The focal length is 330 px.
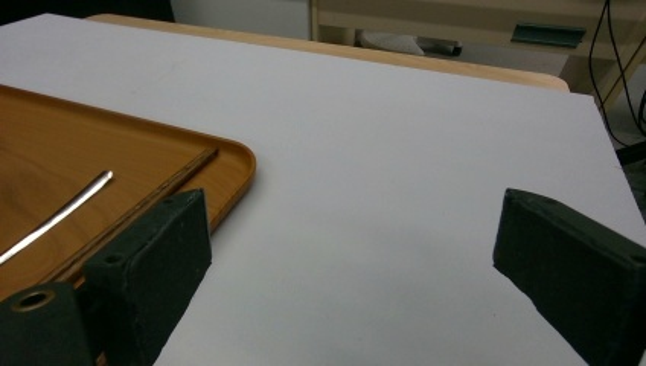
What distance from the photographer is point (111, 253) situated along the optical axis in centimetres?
6.3

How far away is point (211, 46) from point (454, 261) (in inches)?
16.14

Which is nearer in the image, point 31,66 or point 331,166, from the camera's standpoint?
point 331,166

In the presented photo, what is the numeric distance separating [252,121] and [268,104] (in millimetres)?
32

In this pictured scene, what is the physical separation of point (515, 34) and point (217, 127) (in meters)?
1.25

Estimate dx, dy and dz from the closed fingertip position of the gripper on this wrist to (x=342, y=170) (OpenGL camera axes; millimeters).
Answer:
(6, 16, -133)

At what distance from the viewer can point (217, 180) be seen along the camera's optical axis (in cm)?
23.4

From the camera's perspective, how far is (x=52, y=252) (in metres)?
0.19

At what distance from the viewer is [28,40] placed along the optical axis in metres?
0.46

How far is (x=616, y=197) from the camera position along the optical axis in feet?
0.73

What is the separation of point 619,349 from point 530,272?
2.3 centimetres

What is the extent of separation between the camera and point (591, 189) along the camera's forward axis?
22.8cm

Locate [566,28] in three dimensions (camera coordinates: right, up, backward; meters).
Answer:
(0.805, 0.510, -1.084)

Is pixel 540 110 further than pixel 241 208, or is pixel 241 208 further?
pixel 540 110

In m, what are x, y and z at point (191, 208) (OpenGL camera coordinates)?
(-0.033, -0.006, -0.083)

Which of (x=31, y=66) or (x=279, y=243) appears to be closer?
(x=279, y=243)

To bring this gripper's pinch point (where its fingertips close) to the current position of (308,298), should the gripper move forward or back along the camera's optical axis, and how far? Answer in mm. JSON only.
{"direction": "forward", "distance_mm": 58}

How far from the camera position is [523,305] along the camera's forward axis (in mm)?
166

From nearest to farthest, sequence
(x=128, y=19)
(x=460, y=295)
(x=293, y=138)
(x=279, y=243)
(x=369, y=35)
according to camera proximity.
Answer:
1. (x=460, y=295)
2. (x=279, y=243)
3. (x=293, y=138)
4. (x=128, y=19)
5. (x=369, y=35)

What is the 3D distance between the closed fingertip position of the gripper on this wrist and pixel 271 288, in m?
0.09

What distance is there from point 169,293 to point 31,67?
18.72 inches

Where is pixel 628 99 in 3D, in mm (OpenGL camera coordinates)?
(1113, 301, -1195)

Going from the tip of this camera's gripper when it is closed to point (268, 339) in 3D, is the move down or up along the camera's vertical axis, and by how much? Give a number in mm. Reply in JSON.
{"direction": "down", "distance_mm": 67}

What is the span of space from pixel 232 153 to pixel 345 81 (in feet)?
0.54

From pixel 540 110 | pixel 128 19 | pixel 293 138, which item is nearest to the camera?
pixel 293 138

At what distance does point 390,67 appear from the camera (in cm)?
38.4

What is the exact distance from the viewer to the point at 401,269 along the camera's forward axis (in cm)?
18.3
